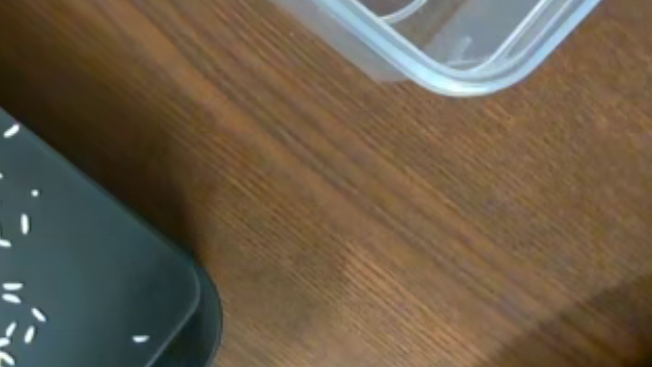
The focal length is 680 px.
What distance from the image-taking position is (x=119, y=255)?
23.7cm

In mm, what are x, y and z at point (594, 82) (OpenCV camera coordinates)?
(98, -37, 259)

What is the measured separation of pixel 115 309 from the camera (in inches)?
9.37

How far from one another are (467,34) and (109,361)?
0.175 meters

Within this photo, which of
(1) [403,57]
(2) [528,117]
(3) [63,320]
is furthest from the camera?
(2) [528,117]

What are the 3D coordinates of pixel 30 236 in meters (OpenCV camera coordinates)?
(-0.106, 0.019, 0.233)

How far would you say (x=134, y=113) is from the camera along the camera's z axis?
0.240 metres

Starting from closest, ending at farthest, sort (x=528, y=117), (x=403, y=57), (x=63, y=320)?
(x=403, y=57) → (x=63, y=320) → (x=528, y=117)

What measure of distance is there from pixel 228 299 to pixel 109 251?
0.152 ft

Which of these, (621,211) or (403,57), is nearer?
(403,57)

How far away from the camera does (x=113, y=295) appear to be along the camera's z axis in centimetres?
23.7

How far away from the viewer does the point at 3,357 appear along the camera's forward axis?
9.21 inches

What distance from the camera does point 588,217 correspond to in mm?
261

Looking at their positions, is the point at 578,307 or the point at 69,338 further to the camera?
the point at 578,307

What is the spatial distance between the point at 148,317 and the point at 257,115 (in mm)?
83

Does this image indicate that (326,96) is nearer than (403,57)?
No

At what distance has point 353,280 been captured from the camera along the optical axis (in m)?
0.252

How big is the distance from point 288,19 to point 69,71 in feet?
0.267

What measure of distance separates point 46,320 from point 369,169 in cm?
12.9

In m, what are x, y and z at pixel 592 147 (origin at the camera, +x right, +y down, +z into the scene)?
(0.098, -0.014, 0.260)

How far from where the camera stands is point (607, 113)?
0.260m

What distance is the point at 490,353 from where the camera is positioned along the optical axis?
259 mm

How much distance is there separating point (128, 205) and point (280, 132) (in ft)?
0.199
